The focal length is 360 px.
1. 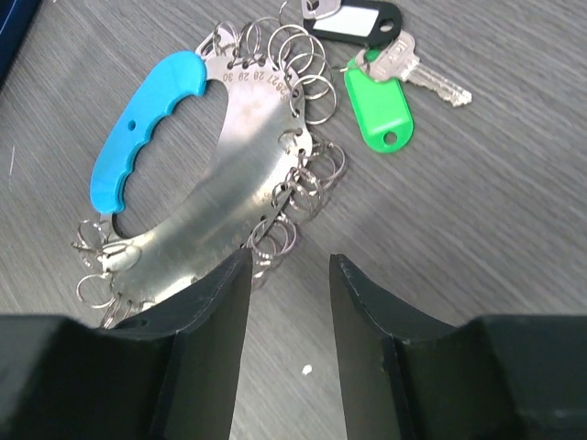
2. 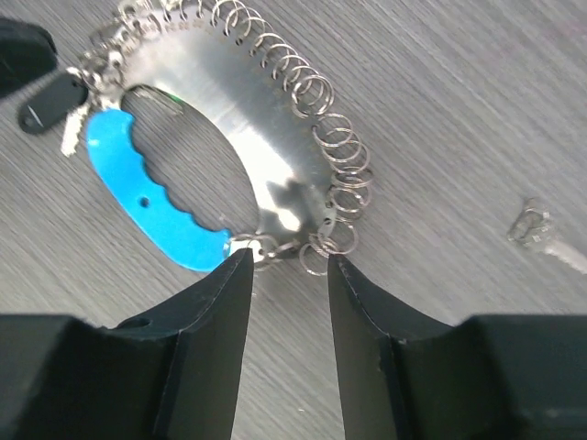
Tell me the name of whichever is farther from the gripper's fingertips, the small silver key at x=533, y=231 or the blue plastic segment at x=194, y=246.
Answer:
The small silver key.
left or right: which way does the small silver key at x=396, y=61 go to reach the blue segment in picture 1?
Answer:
Left.
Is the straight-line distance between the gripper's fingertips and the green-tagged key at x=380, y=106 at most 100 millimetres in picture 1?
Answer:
Yes.
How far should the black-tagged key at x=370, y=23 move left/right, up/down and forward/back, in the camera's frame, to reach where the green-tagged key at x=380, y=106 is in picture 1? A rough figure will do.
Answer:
Right: 4 millimetres, down: 38 millimetres and back: 3 millimetres.
